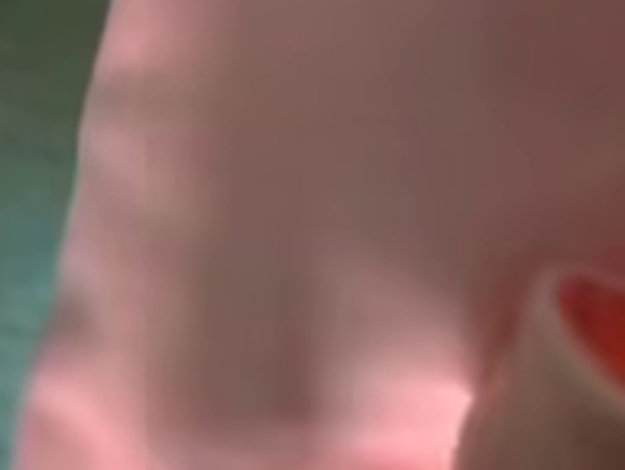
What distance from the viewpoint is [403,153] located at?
5.07 inches

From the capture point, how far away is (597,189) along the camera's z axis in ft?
0.409

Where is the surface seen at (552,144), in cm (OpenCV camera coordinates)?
(2.9, -1.1, 12.5)

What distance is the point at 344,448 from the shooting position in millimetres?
138

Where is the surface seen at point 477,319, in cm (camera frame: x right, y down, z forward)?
(2.1, 1.1, 13.1)

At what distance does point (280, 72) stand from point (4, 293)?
1.95 inches

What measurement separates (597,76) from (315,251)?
0.041 meters

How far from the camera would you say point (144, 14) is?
0.433ft

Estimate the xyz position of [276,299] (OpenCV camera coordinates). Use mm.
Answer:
(-4, 8, 136)

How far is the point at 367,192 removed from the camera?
13.1 centimetres

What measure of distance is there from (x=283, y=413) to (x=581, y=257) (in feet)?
0.140

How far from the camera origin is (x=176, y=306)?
0.457ft

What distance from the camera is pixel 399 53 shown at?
12.6cm

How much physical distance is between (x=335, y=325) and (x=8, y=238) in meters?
0.045

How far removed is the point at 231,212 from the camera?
0.442 feet

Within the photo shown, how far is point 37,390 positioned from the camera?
0.153 meters

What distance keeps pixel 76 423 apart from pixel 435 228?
0.055 m

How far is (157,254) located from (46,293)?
0.77 inches
